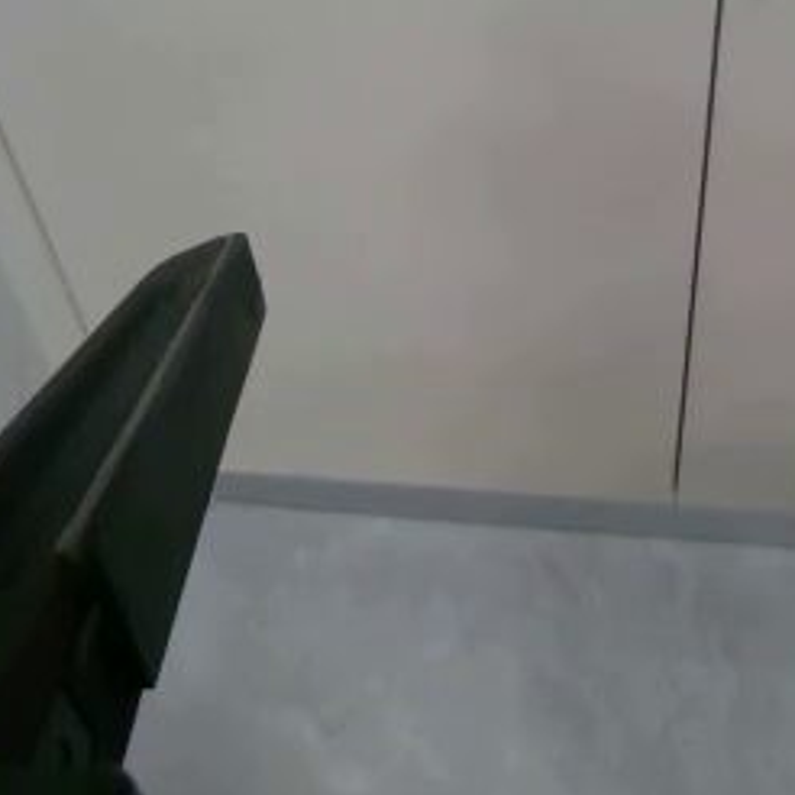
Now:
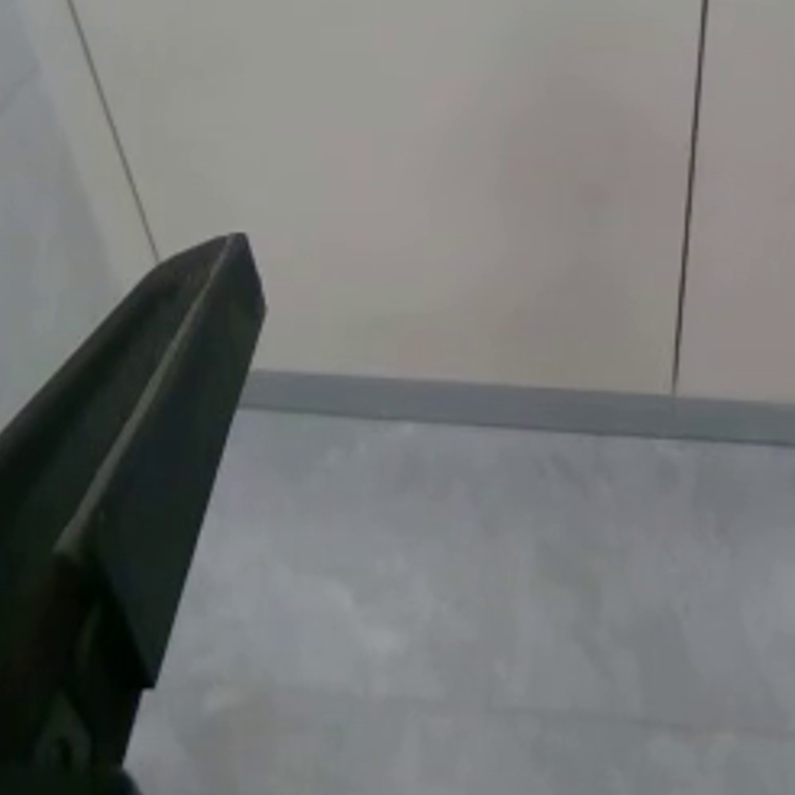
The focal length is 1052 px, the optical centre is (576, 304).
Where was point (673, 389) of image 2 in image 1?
[675, 497]
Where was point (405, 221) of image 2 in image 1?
[371, 324]
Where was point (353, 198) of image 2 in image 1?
[312, 300]
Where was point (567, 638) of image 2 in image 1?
[555, 778]
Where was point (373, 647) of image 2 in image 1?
[339, 789]
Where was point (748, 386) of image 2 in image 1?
[756, 494]
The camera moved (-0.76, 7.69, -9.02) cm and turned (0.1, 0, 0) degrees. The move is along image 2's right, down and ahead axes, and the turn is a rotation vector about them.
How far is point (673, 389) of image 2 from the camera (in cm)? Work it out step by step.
Same point in image 1: (675, 497)
Lens distortion: small
With the camera's turn undone = (675, 497) rotated by (-0.1, 0, 0) degrees = (675, 499)
Shift in y = 499 - 389 = 110 px
Pixels from centre = 499 - 304 = 195 px
Depth = (focal length · move down - pixels from centre · move ahead) / shift = (1052 · 7.69 - 195 · (-9.02)) / 110 = (8089.88 - (-1758.9)) / 110 = 9848.78 / 110 = 89.5 cm
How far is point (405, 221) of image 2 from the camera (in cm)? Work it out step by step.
Same point in image 1: (371, 324)
Lens distortion: small
With the camera's turn undone = (371, 324) rotated by (-0.1, 0, 0) degrees = (371, 326)
Shift in y = 326 - 221 = 105 px
Pixels from centre = 326 - 304 = 22 px
Depth = (focal length · move down - pixels from centre · move ahead) / shift = (1052 · 7.69 - 22 · (-9.02)) / 105 = (8089.88 - (-198.44)) / 105 = 8288.32 / 105 = 78.9 cm
